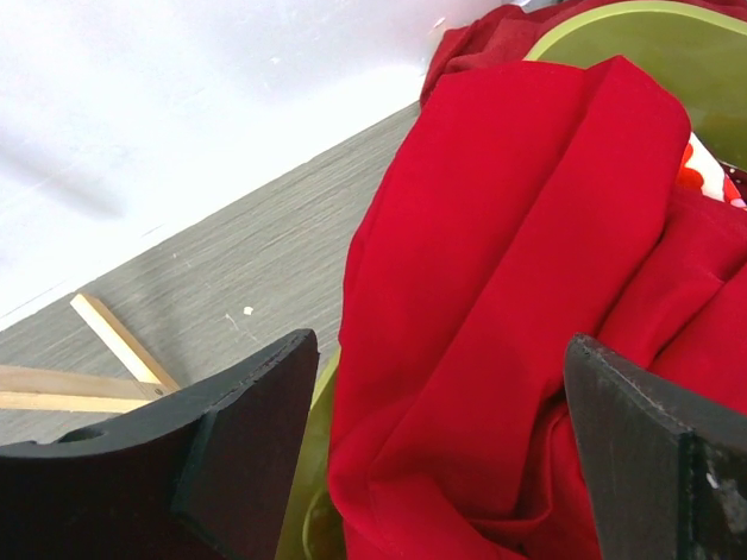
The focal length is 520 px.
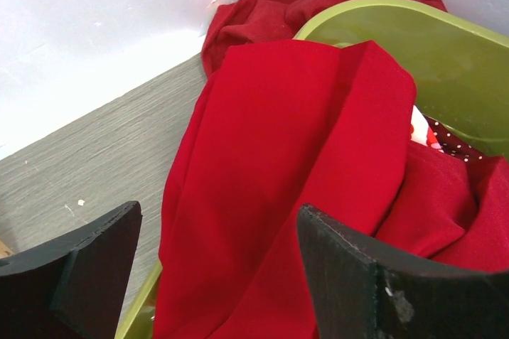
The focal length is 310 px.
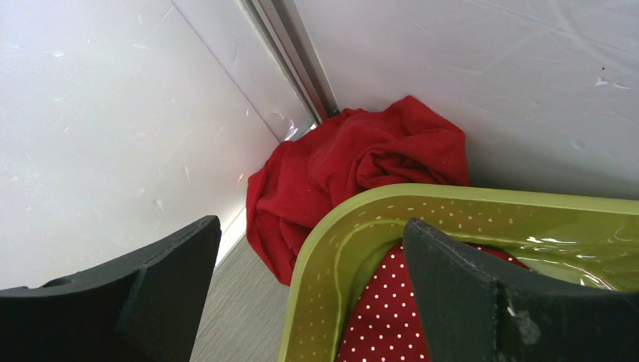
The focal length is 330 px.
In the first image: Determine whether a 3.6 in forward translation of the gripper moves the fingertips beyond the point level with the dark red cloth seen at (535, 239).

Yes.

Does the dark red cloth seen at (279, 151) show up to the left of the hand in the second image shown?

No.

